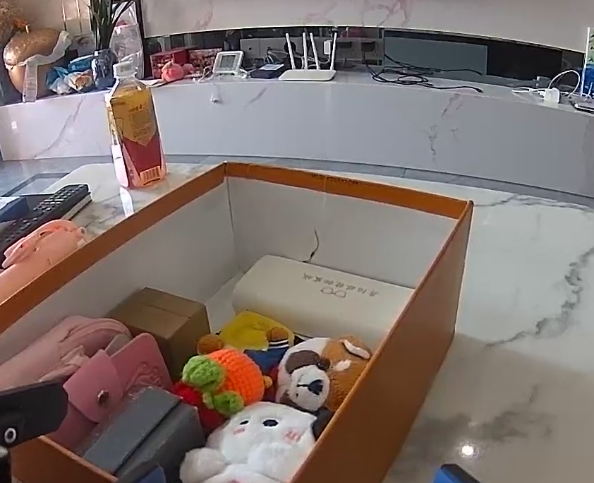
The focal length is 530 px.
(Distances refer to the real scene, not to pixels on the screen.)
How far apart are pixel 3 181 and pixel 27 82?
19.45 inches

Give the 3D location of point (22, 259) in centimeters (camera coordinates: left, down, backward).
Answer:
(30.0, 0.9, -52.5)

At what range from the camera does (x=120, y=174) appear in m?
0.751

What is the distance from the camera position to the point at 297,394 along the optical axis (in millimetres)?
297

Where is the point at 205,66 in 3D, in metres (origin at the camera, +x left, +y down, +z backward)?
(0.396, -0.784, -2.233)

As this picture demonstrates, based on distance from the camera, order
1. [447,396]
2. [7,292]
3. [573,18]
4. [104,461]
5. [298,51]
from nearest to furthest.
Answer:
[104,461]
[447,396]
[7,292]
[573,18]
[298,51]

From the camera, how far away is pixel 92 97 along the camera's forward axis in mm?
2201

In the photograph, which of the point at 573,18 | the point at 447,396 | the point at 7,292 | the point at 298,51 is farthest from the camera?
the point at 298,51

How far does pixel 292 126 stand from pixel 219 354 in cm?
178.0

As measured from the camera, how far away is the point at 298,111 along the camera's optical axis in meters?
1.963

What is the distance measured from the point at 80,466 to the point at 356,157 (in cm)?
186.2

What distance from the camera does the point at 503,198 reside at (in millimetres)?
673

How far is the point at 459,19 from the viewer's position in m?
1.843

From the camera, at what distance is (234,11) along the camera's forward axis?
2.105 metres

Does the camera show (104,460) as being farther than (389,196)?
No

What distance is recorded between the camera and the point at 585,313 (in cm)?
44.2

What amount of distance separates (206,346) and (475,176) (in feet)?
5.594

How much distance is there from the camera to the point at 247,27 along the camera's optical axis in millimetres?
2126

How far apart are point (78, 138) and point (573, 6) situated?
217.7 centimetres

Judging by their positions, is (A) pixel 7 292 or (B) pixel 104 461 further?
(A) pixel 7 292

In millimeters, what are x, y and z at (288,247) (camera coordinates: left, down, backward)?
(8, 5, -476)

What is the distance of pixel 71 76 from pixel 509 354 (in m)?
2.369

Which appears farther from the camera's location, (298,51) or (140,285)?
(298,51)
